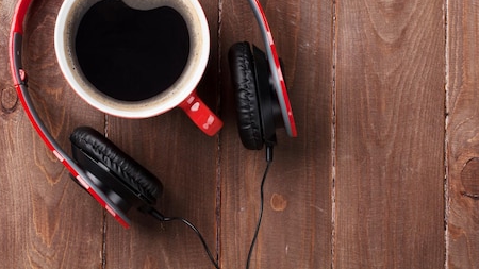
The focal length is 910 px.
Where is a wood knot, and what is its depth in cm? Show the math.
Pixel: (476, 178)
Edges: (474, 198), (478, 157)
Span in pixels = sqrt((478 - 474)**2 + (198 - 157)**2) = 41 px
Actual span ~ 2.6 cm
Depth = focal length * actual span / span in pixels = 910 * 2.6 / 41 = 57.7 cm
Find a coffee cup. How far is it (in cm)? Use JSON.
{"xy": [135, 44], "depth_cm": 53.1}
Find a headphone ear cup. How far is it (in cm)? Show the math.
Pixel: (246, 95)
Edges: (238, 43), (253, 149)
Span in pixels = sqrt((253 - 238)**2 + (149 - 43)**2) = 107 px
Actual span ~ 6.2 cm
Depth = focal length * actual span / span in pixels = 910 * 6.2 / 107 = 52.7 cm
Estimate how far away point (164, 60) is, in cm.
53.2
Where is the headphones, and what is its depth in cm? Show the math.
Pixel: (106, 155)
Edges: (38, 134), (270, 32)
Span in pixels = sqrt((270 - 38)**2 + (134 - 32)**2) = 253 px
Actual span ~ 14.8 cm
Depth = focal length * actual span / span in pixels = 910 * 14.8 / 253 = 53.2 cm
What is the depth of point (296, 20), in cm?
57.2
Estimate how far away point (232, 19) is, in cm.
57.0
